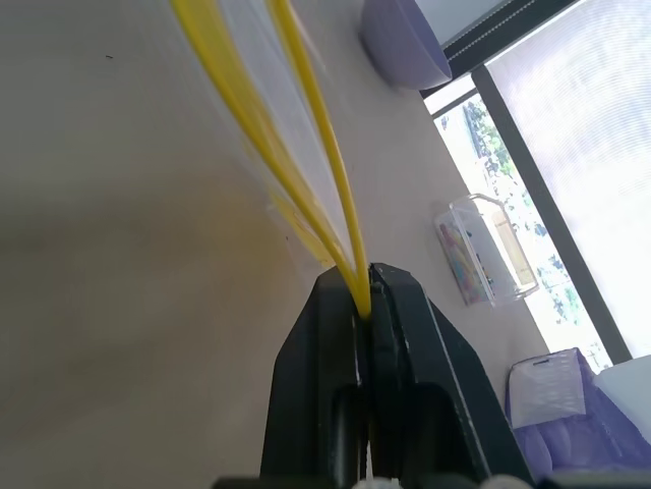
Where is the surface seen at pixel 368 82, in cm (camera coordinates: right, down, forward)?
(4.9, -16.8, 40.8)

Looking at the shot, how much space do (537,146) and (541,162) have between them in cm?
3.0

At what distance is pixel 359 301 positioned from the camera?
72 mm

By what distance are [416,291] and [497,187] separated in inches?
29.38

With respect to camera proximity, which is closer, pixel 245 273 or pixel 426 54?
pixel 245 273

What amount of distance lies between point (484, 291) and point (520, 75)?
1.773ft

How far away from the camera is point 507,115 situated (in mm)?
721

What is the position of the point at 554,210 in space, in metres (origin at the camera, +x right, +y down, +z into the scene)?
(0.407, -0.061, 0.688)

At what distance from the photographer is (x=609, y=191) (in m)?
0.649

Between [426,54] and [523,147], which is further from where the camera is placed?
[523,147]

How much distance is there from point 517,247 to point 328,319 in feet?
1.313

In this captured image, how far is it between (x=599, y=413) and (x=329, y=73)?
33.5cm

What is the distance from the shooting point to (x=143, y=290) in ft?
0.396

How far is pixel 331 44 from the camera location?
14.43 inches

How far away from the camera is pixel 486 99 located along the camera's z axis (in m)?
0.737

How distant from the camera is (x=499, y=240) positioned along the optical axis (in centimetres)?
41.4

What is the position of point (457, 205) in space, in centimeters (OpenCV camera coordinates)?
(12.5, -3.7, 36.6)

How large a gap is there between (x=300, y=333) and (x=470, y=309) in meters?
0.334

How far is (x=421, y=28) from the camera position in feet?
1.583

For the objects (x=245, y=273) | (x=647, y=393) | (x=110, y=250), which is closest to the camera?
(x=110, y=250)

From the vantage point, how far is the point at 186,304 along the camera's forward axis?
0.130 m

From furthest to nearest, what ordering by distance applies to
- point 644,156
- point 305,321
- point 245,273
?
point 644,156 > point 245,273 > point 305,321
